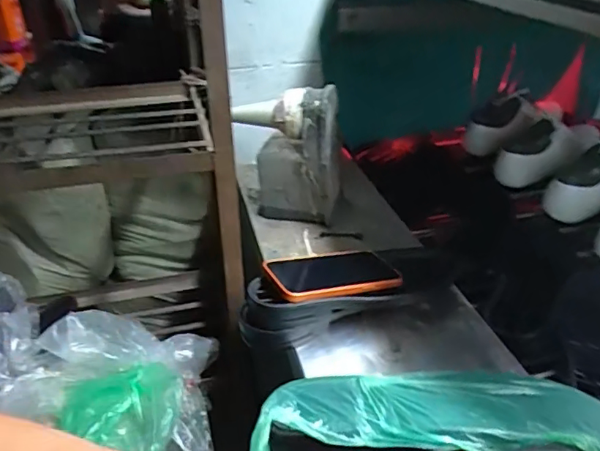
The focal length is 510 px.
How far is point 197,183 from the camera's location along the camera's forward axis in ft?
3.447

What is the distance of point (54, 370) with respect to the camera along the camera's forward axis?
828 mm

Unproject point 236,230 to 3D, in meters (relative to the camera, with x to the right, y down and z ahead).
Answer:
(-0.082, 0.007, 0.662)

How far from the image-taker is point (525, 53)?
1.119 metres

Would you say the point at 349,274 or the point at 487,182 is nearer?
the point at 349,274

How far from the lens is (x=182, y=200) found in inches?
43.82

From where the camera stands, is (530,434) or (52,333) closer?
(530,434)

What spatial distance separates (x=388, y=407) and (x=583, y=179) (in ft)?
2.118

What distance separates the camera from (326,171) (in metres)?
0.793

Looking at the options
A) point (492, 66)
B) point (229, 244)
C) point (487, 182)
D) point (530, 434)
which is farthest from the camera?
point (492, 66)

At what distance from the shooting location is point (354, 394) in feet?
1.557

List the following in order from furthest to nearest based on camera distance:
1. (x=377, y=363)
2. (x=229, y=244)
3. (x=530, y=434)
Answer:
1. (x=229, y=244)
2. (x=377, y=363)
3. (x=530, y=434)

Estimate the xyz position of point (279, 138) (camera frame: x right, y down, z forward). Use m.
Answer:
(-0.034, -0.140, 0.827)

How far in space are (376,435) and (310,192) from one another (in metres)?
0.427

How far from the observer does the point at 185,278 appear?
108.8 cm

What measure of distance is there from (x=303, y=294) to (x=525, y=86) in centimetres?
91.4

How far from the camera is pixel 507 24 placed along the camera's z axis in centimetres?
105.7

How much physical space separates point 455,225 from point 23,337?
75.8 cm

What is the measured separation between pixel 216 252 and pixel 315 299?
64.9 centimetres

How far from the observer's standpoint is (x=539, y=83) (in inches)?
47.18

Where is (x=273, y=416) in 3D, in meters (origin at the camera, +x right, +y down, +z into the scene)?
(-0.023, 0.168, 0.450)

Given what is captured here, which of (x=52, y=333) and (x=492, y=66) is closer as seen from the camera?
(x=52, y=333)

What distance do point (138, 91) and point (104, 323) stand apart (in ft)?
1.285
